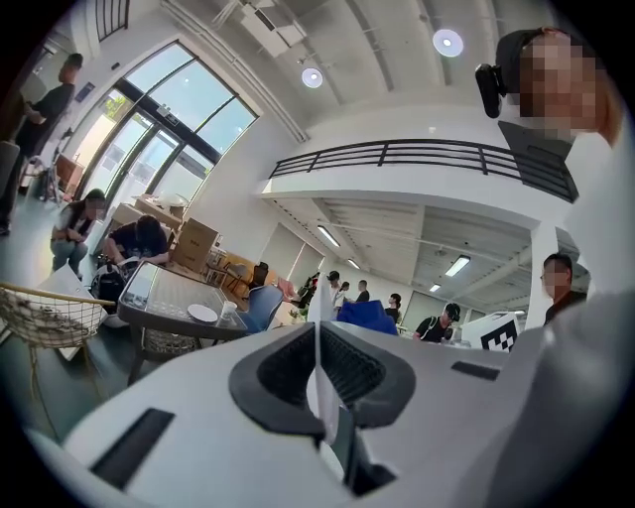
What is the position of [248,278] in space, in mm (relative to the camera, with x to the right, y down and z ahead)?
(-1942, 776, 4058)

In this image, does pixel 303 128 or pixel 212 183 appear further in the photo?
pixel 303 128

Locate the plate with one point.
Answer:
(318, 332)

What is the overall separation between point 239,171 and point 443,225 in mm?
4688

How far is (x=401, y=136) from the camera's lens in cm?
225.1

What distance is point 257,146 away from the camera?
355.6cm

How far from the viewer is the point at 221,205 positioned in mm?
3358

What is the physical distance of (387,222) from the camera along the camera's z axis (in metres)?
2.827

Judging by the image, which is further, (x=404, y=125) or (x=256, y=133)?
(x=256, y=133)

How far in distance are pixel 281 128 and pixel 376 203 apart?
394.9cm

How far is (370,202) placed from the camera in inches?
100.20

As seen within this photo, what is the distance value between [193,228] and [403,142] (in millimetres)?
3919

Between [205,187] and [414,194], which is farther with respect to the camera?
[205,187]

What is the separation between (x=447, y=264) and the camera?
116.87 inches

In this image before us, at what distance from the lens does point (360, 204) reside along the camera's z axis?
8.963 ft

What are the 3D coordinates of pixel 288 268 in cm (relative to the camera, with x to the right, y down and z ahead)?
(-107.0, 65.3, 565.6)

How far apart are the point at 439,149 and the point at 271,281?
213.02 inches

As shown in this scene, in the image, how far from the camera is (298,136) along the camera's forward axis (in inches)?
160.45
